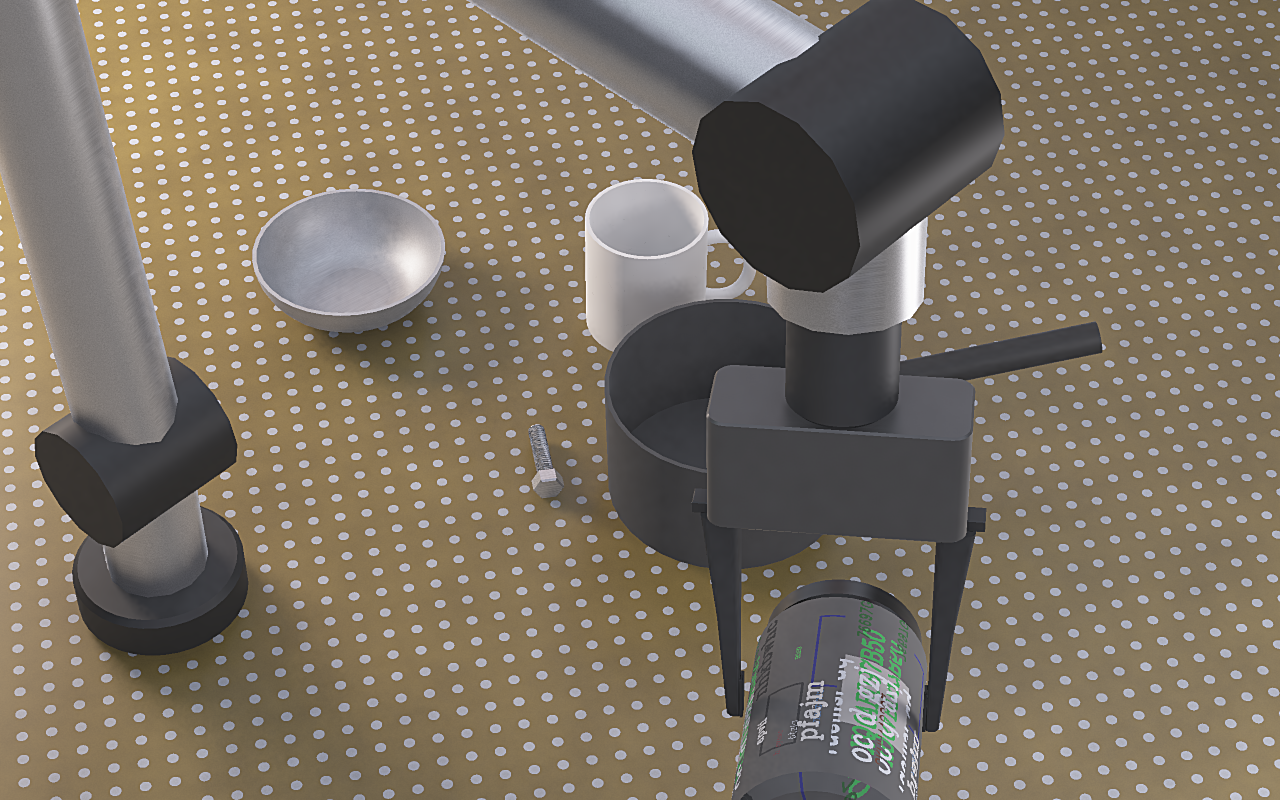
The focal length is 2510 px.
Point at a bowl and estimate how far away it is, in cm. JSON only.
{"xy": [349, 259], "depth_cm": 191.0}
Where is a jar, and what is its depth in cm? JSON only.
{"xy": [834, 699], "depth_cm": 114.3}
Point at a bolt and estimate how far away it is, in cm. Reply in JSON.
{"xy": [543, 463], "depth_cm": 174.3}
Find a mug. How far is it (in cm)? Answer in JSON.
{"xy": [647, 279], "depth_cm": 178.6}
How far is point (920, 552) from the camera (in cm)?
170.6
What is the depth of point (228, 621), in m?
1.648
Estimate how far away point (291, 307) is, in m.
1.812
